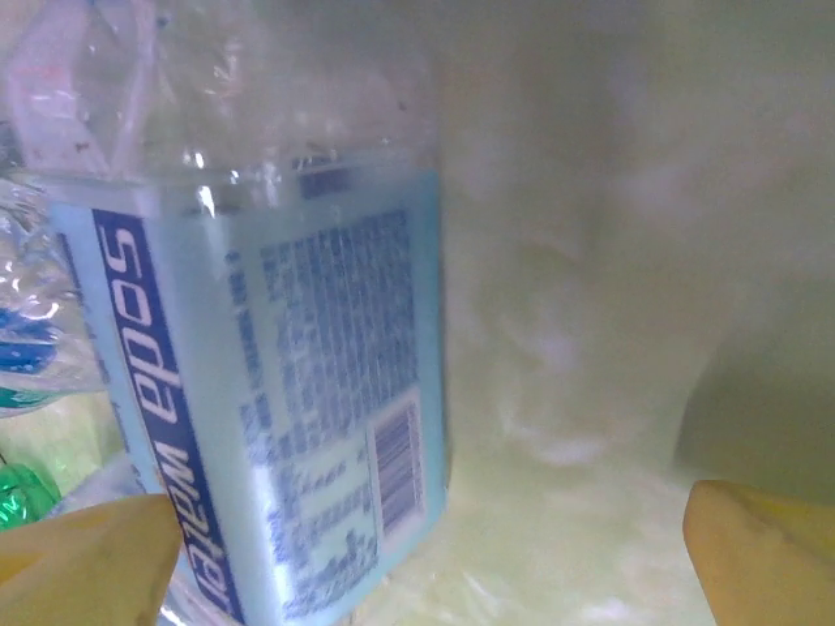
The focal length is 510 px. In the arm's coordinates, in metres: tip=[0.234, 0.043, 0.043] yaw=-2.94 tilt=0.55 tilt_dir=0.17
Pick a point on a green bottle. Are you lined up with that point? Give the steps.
Green bottle: pixel (30, 494)
Going straight down, the gripper lands at: (501, 421)
Error right in the picture ≈ -0.276 m
Error up in the picture ≈ -0.136 m
Picture right, in the arm's axes = (cos(yaw), sin(yaw)) = (cos(-2.94), sin(-2.94)) = (-0.980, -0.200)
Picture up, in the arm's axes = (-sin(yaw), cos(yaw)) = (0.200, -0.980)
Move = error right × picture right + error up × picture up = -0.276 × (-0.980, -0.200) + (-0.136) × (0.200, -0.980) = (0.243, 0.188) m
New position = tip + move = (0.234, 0.043) + (0.243, 0.188) = (0.477, 0.231) m
Length of the move = √(0.243² + 0.188²) = 0.307 m
Lined up (within 0.02 m)? 0.307 ≥ 0.02, so no
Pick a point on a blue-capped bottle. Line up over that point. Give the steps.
Blue-capped bottle: pixel (288, 268)
Going straight down, the gripper lands at: (501, 421)
Error right in the picture ≈ -0.021 m
Error up in the picture ≈ 0.046 m
Picture right, in the arm's axes = (cos(yaw), sin(yaw)) = (cos(-2.94), sin(-2.94)) = (-0.980, -0.200)
Picture up, in the arm's axes = (-sin(yaw), cos(yaw)) = (0.200, -0.980)
Move = error right × picture right + error up × picture up = -0.021 × (-0.980, -0.200) + 0.046 × (0.200, -0.980) = (0.030, -0.041) m
New position = tip + move = (0.234, 0.043) + (0.030, -0.041) = (0.264, 0.002) m
Length of the move = √(0.030² + (-0.041)²) = 0.051 m
Lined up already (within 0.02 m)? 0.051 ≥ 0.02, so no
